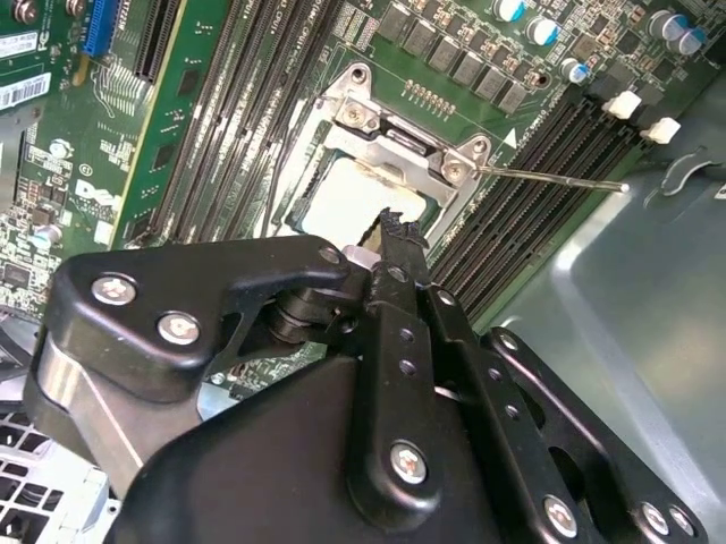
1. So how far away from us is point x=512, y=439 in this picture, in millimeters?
around 76 mm
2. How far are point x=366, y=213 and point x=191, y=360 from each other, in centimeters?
around 13.3 cm
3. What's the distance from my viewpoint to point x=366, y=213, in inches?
around 7.5 in
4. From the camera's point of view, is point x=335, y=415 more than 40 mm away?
yes
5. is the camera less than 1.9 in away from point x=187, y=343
no
